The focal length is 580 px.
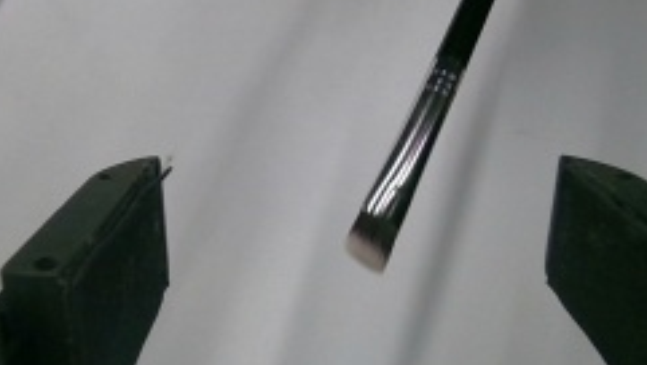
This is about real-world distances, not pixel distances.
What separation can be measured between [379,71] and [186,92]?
77mm

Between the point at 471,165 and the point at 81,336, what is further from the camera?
the point at 471,165

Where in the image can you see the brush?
(414, 143)

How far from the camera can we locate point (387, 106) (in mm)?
226

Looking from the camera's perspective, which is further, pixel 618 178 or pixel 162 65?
pixel 162 65

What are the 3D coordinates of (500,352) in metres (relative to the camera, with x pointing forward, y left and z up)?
(0.197, -0.058, -0.056)

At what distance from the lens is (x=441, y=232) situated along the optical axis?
0.689ft

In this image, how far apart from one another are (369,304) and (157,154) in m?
0.096

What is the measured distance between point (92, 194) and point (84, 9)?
0.185 metres

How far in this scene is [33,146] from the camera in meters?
0.218

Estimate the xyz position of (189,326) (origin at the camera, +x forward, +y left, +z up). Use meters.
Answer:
(0.198, 0.046, -0.049)

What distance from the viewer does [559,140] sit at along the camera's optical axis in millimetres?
222

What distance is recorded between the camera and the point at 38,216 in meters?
0.209

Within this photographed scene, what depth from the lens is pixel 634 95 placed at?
228 millimetres

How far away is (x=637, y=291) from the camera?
8.2cm

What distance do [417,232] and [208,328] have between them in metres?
0.080

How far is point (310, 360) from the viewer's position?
0.195m

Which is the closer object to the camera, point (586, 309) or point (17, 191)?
point (586, 309)
